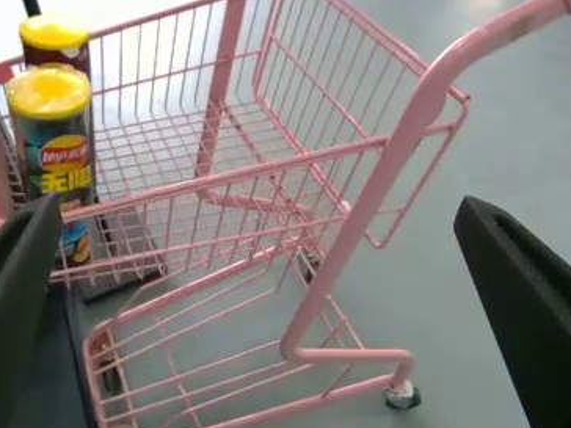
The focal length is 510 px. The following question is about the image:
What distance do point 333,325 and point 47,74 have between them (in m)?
0.932

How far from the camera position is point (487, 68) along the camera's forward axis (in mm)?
2070

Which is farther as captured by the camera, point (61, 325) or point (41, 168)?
point (61, 325)

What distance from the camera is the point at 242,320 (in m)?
1.193

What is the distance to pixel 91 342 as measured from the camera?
39.07 inches

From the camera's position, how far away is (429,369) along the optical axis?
3.934 ft

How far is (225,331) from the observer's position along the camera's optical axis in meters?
1.169

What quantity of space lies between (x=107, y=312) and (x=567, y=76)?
187.0 centimetres

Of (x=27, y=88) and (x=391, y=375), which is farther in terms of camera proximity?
(x=391, y=375)

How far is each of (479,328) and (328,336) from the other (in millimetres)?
365

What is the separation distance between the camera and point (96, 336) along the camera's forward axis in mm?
1008

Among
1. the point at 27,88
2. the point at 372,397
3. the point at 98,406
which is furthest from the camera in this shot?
the point at 372,397

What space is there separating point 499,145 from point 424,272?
63.0 cm

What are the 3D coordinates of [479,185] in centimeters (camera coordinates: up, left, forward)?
(8.1, -56.6, 163.0)

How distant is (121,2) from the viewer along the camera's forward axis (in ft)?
7.239

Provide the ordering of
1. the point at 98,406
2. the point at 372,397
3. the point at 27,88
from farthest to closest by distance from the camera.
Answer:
1. the point at 372,397
2. the point at 98,406
3. the point at 27,88

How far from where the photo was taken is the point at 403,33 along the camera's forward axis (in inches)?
90.43

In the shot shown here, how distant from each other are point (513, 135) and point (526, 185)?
0.225 metres

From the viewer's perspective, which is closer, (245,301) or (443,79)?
(443,79)

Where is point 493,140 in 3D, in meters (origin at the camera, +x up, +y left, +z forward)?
(0.235, -0.657, 1.775)

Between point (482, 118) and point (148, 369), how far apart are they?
54.58 inches

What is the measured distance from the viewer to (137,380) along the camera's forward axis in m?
1.054

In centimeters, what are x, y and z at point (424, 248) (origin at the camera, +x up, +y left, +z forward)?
(-9.4, -35.6, 141.6)
